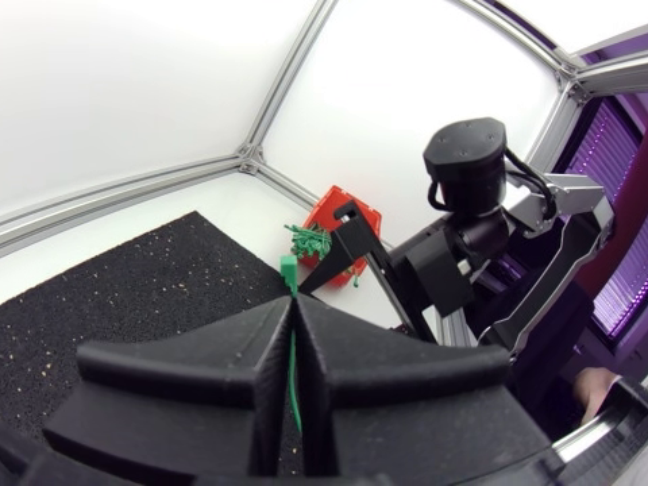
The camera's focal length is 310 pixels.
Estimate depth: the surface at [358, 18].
That's 67.2 cm.
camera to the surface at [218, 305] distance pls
The camera is 40.7 cm from the surface at [218, 305].
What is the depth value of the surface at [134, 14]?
Looks like 26.7 cm.
